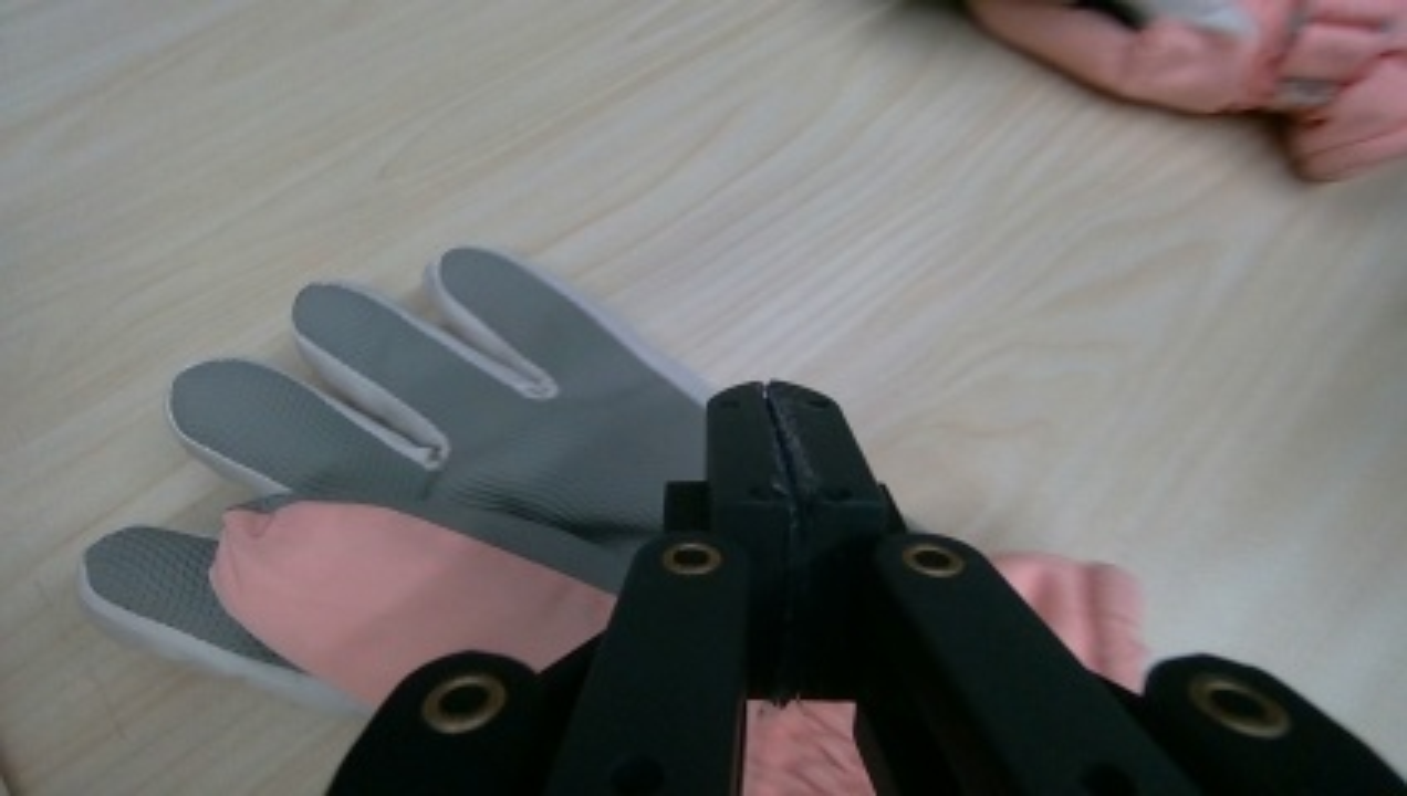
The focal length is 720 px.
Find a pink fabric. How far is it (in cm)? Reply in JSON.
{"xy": [370, 592], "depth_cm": 10.9}
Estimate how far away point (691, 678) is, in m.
0.06
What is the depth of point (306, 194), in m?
0.22
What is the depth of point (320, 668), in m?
0.11
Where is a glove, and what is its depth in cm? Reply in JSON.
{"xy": [456, 482], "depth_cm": 15.5}
